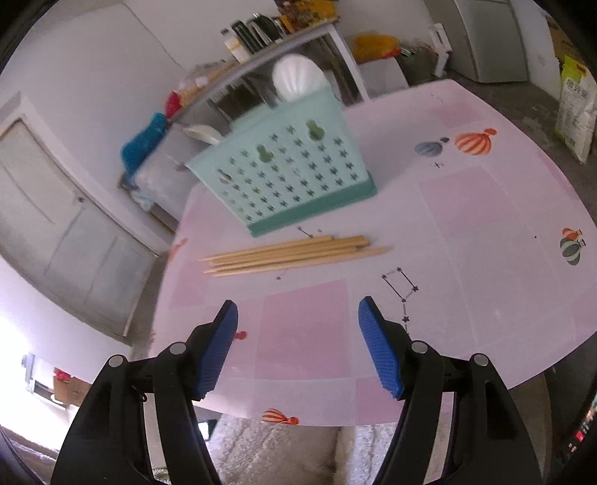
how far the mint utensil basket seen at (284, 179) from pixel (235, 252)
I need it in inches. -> 5.4
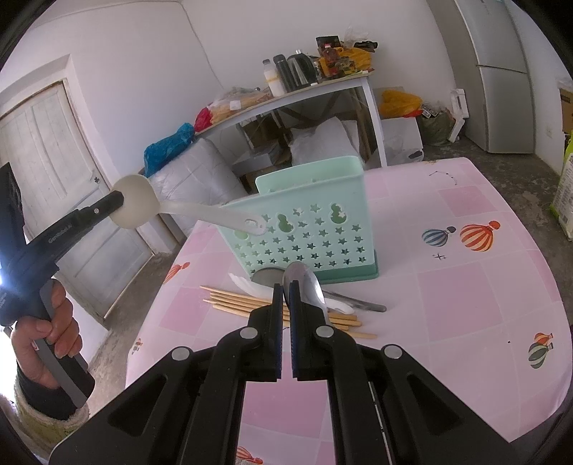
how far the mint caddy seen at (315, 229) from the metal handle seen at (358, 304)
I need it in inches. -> 4.0
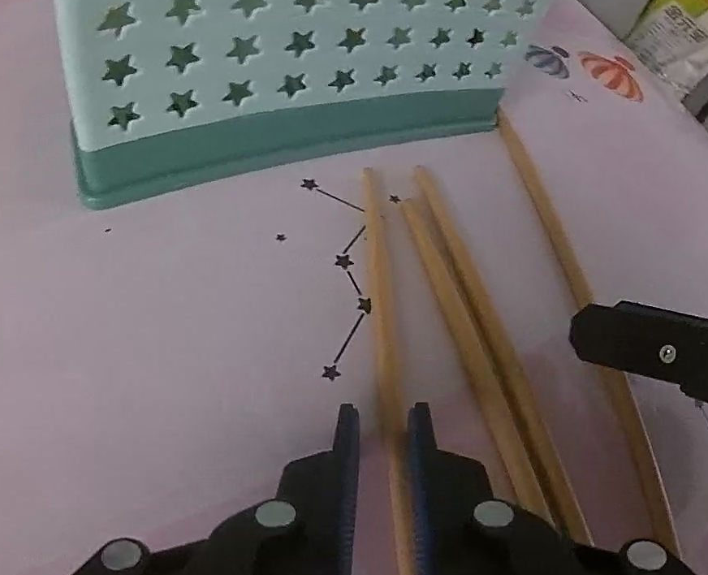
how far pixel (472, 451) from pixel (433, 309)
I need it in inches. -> 1.8
